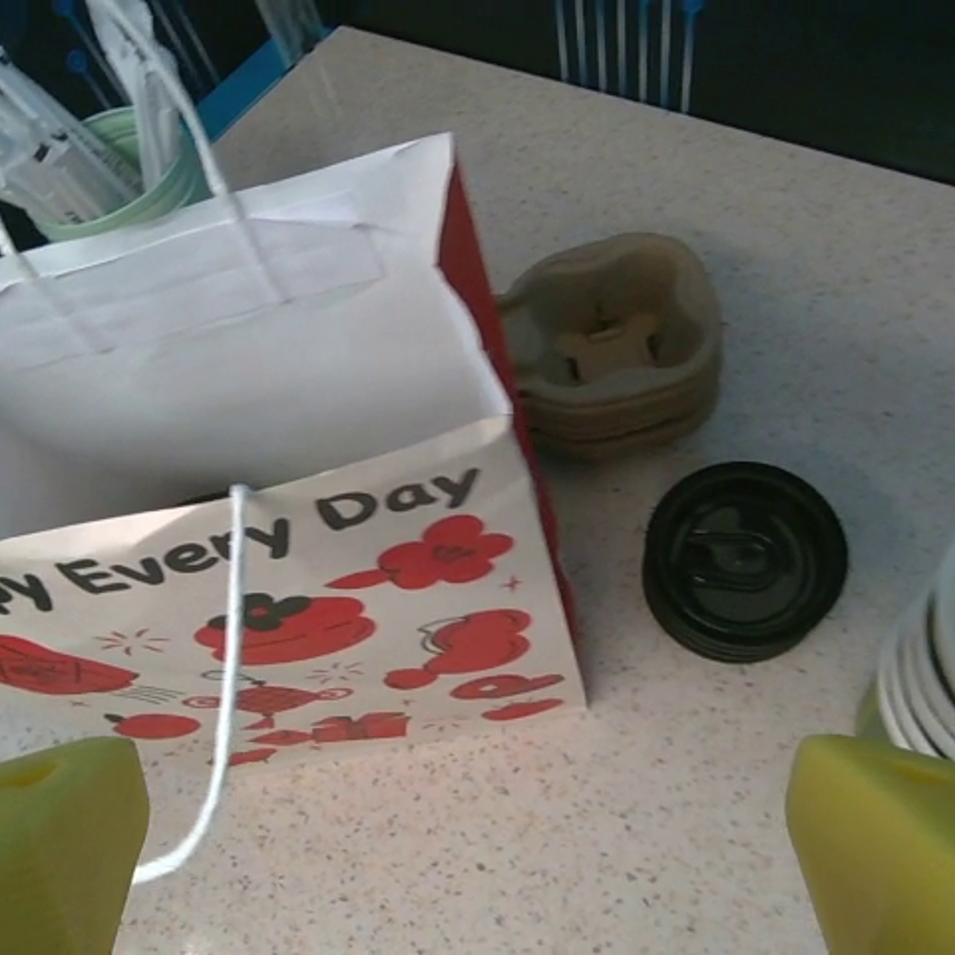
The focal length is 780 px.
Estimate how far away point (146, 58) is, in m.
0.407
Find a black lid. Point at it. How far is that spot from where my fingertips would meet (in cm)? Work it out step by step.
Where the fingertips would meet: at (464, 774), depth ≈ 9.3 cm
Black lid: at (743, 546), depth ≈ 37.8 cm
Forward = object depth − fingertip depth = 37.8 − 9.3 = 28.5 cm
Right of the fingertips ≈ 14.0 cm
Down from the fingertips ≈ -0.5 cm
Straight-line distance = √(forward² + right² + down²) = √(28.5² + 14.0² + (-0.5)²) = 31.8 cm
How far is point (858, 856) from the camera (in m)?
0.079
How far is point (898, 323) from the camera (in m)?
0.468
